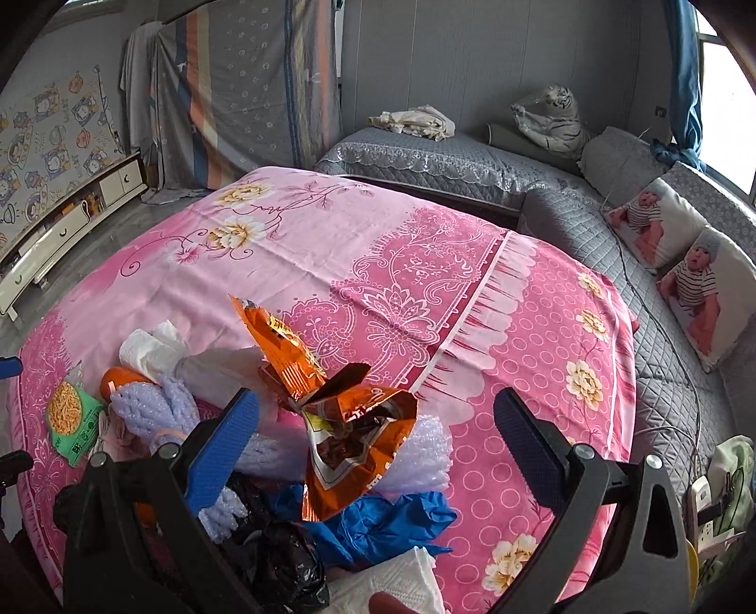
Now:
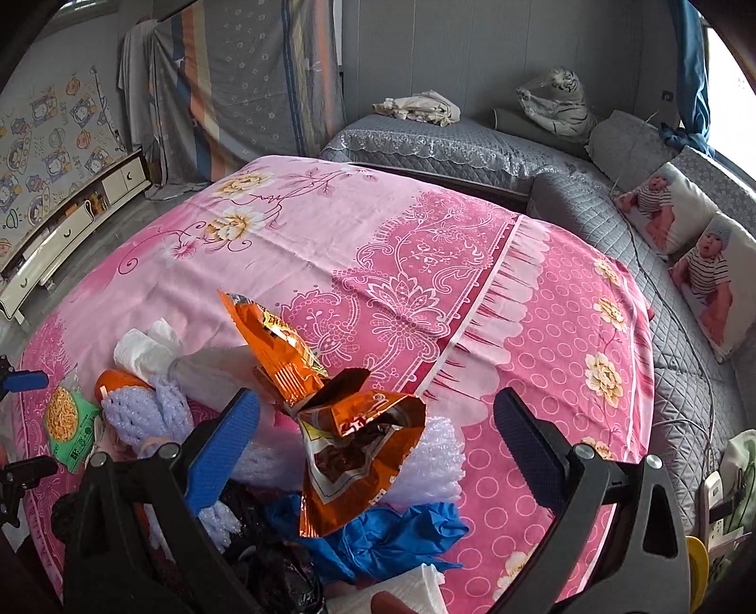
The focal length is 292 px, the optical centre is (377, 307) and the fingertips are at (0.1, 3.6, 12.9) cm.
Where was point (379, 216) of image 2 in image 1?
[375, 230]
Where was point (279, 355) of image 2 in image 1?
[286, 355]
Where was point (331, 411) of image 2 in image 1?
[337, 400]
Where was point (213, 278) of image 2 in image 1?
[218, 284]
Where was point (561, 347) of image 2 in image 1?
[543, 355]
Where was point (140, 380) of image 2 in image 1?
[146, 378]
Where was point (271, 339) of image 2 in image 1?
[278, 340]
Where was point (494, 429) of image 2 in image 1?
[481, 428]
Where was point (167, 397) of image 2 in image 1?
[176, 393]
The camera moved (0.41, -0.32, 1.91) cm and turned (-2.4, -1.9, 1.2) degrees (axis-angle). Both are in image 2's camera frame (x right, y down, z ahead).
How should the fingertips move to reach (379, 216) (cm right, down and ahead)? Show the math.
Match in image 1: (375, 230)
Lens distortion: small
Without the rotation = (375, 230) rotated by (2.4, 1.9, -1.2) degrees = (383, 217)
Disparity in x = 383 - 379 = 4 px, too small to triangulate
Depth: about 34.3 cm
Right of the camera: about 0.2 cm
Down from the camera: about -11.1 cm
Offset = (right, down, depth) - fingertips = (0.2, -11.1, 34.3) - (0.1, 3.6, 12.9) = (0.1, -14.7, 21.4) cm
If I closed now, would that point be between the fingertips? no
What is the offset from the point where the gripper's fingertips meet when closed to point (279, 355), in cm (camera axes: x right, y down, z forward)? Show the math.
Match in image 1: (286, 355)
Lens distortion: small
Without the rotation = (286, 355) rotated by (2.4, 1.9, -1.2) degrees = (298, 344)
Disparity in x = 298 - 279 = 19 px
Pixels from centre = 298 - 377 = -79 px
Depth = (focal length * move right - pixels from centre * move ahead) / disparity = (292 * 0.41 - (-79) * 1.91) / 19 = (119.72 - (-150.89)) / 19 = 270.61 / 19 = 14.2 cm
Right of the camera: about -5.0 cm
Down from the camera: about 2.5 cm
Offset = (right, down, depth) - fingertips = (-5.0, 2.5, 14.2) - (0.1, 3.6, 12.9) = (-5.1, -1.1, 1.3) cm
If I closed now, would that point be between the fingertips? no
